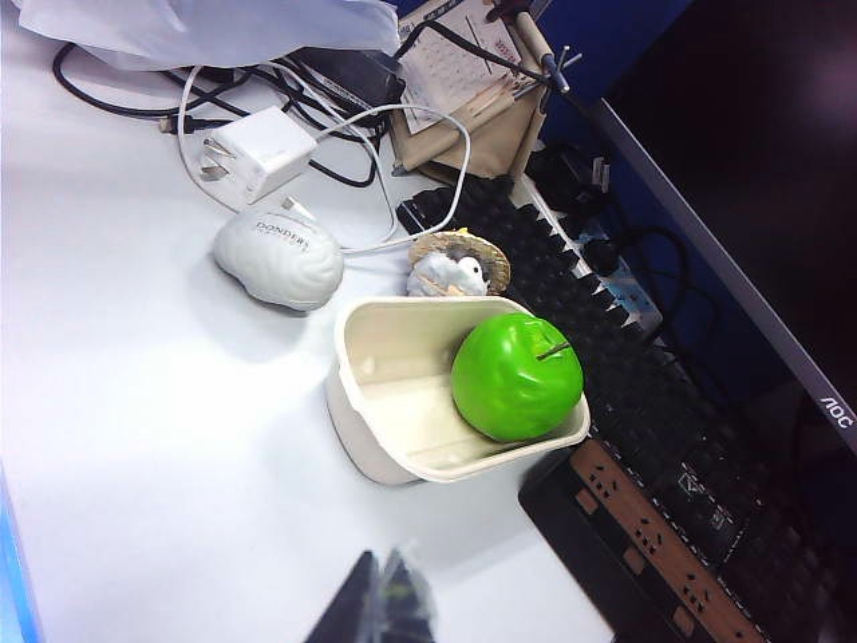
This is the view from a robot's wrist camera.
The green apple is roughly 7.9 centimetres across.
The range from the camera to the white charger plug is 40.1 centimetres.
